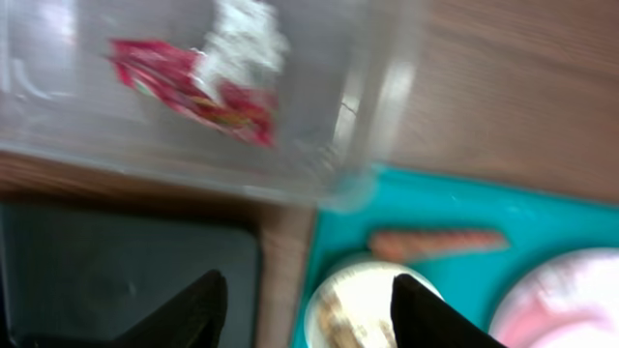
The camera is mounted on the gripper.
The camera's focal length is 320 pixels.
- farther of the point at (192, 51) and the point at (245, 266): The point at (245, 266)
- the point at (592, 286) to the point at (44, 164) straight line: 20 in
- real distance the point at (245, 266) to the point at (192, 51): 8 in
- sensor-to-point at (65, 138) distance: 11 in
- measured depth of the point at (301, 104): 10 in
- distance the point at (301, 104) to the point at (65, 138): 8 in
